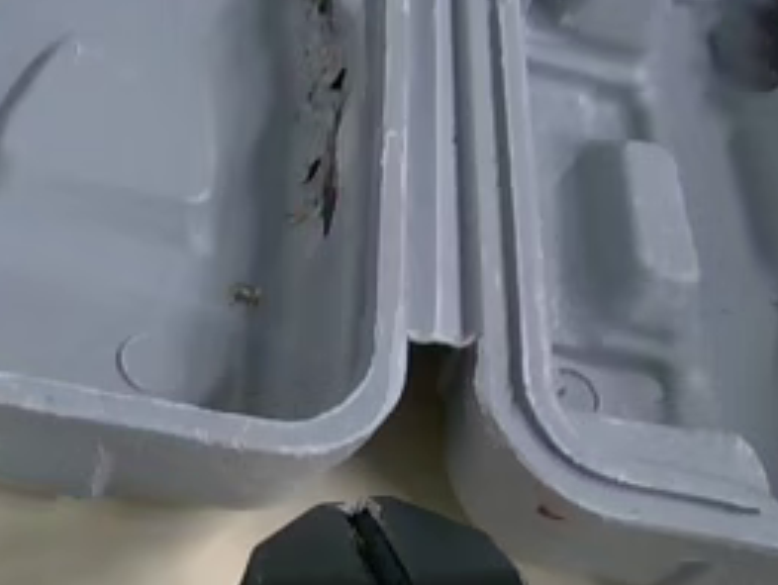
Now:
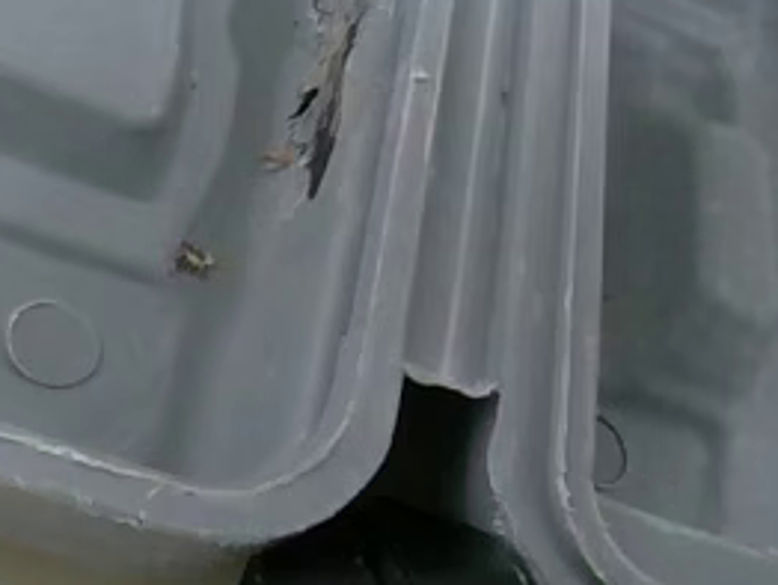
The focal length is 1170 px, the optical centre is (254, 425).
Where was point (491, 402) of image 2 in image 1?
moved
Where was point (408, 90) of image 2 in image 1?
moved
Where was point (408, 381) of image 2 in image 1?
moved
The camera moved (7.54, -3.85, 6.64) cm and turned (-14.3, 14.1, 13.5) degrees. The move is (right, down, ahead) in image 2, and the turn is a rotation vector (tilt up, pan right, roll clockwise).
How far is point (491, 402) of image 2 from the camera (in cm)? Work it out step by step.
Same point in image 1: it moved, so can't triangulate
Estimated depth ≈ 8.3 cm
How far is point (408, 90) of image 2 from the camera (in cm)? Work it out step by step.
Same point in image 1: it moved, so can't triangulate
Estimated depth ≈ 9.2 cm
